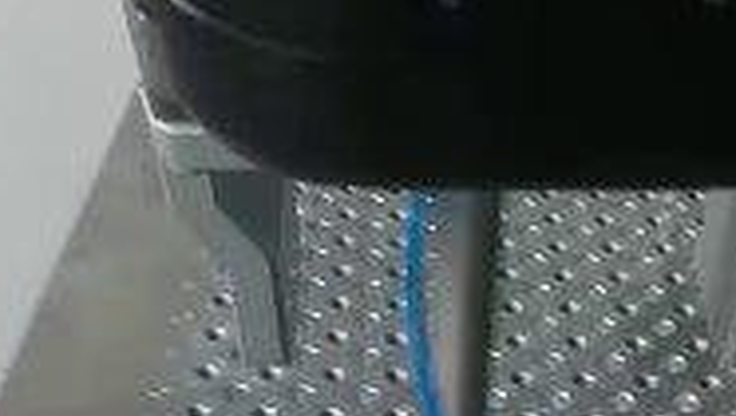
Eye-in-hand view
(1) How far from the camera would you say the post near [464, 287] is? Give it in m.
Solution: 0.199 m
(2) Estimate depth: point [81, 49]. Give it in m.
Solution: 1.191 m
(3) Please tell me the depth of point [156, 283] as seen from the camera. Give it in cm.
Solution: 42.4 cm
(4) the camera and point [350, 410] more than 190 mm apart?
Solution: yes
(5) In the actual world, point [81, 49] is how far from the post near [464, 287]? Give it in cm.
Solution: 104.8 cm
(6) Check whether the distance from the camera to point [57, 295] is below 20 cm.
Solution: no
